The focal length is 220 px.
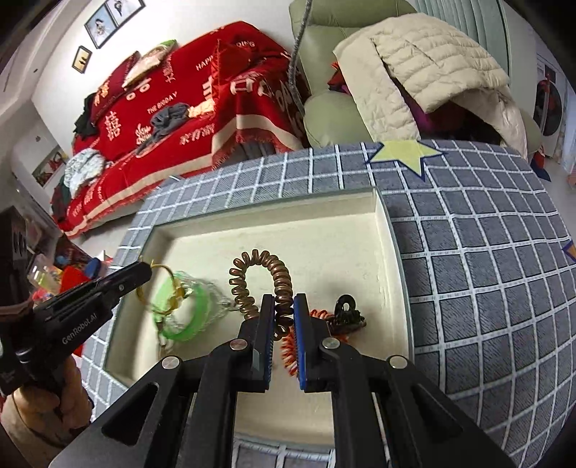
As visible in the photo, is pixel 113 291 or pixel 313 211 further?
pixel 313 211

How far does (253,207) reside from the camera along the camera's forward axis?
0.23 meters

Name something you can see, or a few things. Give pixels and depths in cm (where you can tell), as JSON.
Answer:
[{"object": "brown coiled hair tie", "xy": [277, 277]}, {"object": "green bangle", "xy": [194, 316]}, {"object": "shallow cream-lined tray", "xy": [386, 230], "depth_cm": 17.4}]

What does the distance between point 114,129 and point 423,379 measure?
2237 mm

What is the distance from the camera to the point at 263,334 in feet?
0.27

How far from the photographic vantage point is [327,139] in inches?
18.39

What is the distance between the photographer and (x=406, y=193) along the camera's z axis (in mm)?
219

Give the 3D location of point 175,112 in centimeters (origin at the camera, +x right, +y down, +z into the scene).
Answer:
(-64.2, -80.9, 105.0)

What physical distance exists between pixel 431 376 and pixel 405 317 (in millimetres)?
58

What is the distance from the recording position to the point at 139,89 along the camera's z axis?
3.598ft

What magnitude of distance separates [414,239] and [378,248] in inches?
1.54

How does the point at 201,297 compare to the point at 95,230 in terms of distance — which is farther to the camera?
the point at 95,230

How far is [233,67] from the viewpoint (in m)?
0.74

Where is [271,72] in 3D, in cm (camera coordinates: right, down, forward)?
(-4.7, -76.7, 75.5)

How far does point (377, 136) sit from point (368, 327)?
0.43 meters

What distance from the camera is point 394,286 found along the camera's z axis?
0.502 feet

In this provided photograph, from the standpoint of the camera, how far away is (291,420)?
0.423ft

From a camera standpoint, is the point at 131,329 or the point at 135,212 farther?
the point at 135,212
